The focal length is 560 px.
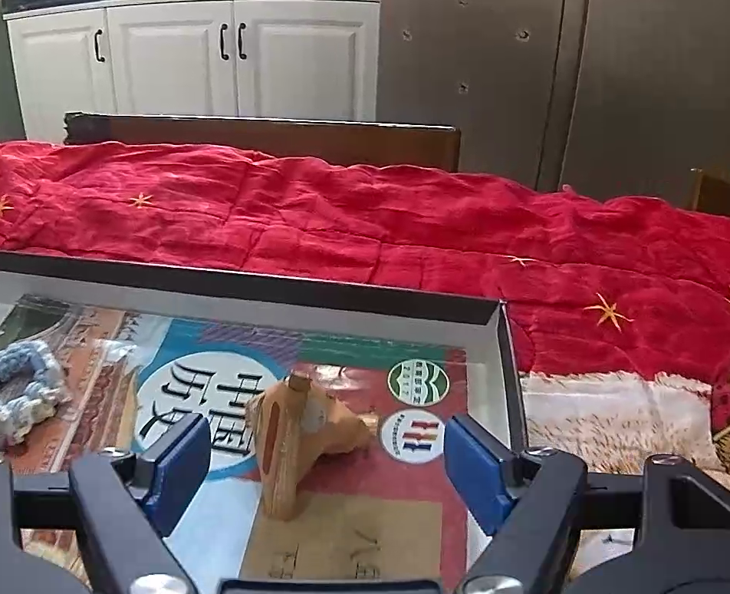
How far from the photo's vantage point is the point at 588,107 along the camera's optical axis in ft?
3.81

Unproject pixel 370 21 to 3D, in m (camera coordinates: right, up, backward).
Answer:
(0.024, 0.766, -1.468)

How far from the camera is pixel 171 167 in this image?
18.27 inches

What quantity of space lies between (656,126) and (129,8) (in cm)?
153.4

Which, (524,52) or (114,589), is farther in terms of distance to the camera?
(524,52)

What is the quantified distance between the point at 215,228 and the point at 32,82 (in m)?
1.85

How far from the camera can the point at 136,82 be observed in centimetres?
166.1

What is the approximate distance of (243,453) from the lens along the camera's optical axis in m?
0.24

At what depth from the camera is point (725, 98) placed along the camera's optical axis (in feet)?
3.54

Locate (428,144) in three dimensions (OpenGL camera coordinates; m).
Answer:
(0.062, 0.145, -0.533)

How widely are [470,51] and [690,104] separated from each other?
529 millimetres

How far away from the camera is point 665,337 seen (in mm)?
314

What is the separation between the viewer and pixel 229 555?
0.649ft

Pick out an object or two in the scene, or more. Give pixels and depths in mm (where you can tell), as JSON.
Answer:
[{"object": "knitted ring", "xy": [14, 392]}, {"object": "tan triangular packet", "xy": [294, 438], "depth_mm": 206}, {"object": "box", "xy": [509, 370], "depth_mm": 245}, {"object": "book cover", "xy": [210, 408]}]

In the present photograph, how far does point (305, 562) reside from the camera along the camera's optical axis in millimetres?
197

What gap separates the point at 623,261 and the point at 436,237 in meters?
0.14

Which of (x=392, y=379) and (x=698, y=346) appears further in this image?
(x=698, y=346)

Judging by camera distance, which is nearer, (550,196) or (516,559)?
(516,559)
